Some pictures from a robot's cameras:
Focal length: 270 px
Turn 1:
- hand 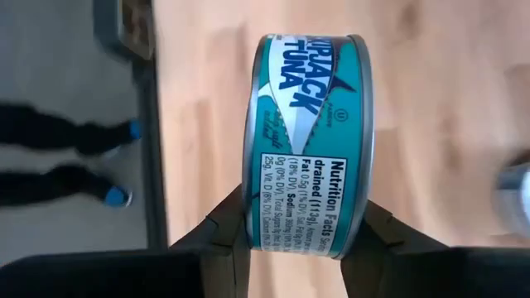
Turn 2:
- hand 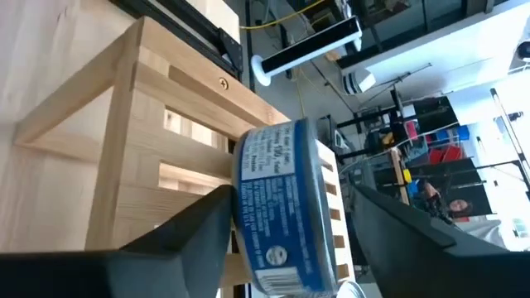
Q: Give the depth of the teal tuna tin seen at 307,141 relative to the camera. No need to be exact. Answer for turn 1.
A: Around 0.07 meters
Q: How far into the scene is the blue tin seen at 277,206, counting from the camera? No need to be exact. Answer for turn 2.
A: Around 0.10 meters
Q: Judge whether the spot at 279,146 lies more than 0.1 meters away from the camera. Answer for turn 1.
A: No
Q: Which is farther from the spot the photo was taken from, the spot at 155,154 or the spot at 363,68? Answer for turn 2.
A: The spot at 363,68
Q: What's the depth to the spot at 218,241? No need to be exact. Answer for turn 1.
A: Around 0.06 meters
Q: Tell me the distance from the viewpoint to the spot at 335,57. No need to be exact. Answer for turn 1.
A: Around 0.08 meters
